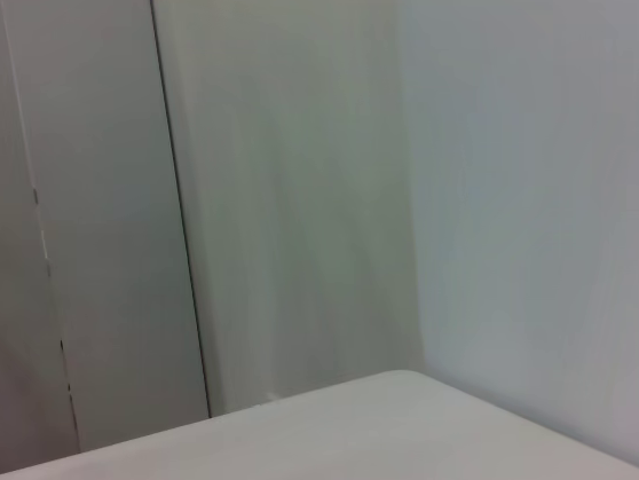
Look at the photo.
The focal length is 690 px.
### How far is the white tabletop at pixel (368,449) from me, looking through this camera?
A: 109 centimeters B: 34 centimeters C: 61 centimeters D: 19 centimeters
C

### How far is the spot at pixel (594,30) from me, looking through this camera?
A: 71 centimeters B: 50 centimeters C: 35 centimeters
B

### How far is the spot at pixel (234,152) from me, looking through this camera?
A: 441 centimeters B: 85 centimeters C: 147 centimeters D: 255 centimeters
C

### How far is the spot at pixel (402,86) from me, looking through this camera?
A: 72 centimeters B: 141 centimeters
A

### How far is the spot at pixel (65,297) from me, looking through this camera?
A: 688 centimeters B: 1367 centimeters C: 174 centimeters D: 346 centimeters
C

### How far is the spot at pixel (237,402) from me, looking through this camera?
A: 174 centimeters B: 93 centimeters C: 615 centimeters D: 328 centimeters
A

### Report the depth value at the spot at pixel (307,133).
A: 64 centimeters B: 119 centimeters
B

